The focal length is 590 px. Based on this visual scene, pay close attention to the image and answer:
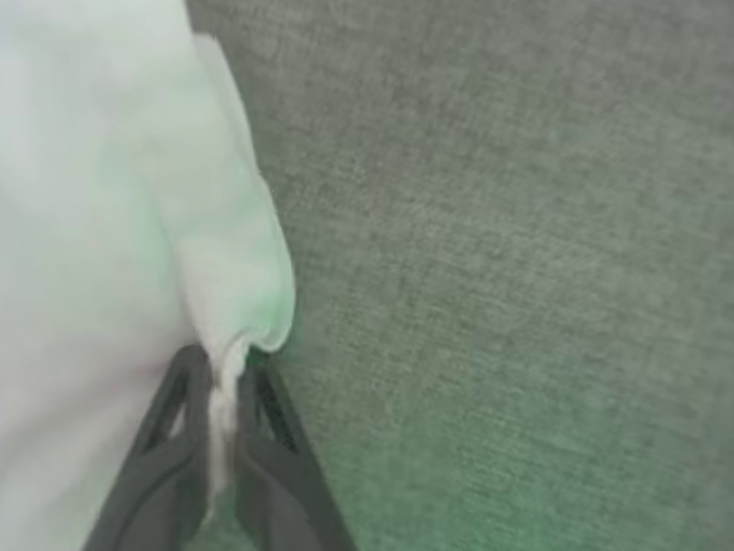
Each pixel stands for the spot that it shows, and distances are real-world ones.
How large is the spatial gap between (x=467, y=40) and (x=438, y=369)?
0.164 feet

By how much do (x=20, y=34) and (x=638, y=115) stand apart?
0.09 meters

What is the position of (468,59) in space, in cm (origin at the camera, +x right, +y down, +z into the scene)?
(1.5, -3.3, 9.5)

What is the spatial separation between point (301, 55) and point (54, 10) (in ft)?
0.12

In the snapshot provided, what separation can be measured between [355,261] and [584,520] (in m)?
0.05

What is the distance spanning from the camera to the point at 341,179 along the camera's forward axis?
0.298 feet

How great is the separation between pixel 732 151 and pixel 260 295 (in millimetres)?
76

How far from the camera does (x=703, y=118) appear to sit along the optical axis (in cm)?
10.4

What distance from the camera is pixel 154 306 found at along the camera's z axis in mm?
82

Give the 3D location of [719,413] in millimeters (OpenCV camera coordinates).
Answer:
(53, 21, 106)

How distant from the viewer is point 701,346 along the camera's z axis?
0.10m

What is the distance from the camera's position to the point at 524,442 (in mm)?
99

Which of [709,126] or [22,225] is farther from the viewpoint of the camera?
[709,126]

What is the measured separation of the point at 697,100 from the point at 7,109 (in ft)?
0.34

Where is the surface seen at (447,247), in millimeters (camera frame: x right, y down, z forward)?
(12, -4, 95)

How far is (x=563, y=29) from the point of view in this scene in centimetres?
9.8

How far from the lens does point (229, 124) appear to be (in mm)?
82

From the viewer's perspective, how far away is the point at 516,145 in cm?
9.7

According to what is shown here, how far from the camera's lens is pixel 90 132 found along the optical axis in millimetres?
78
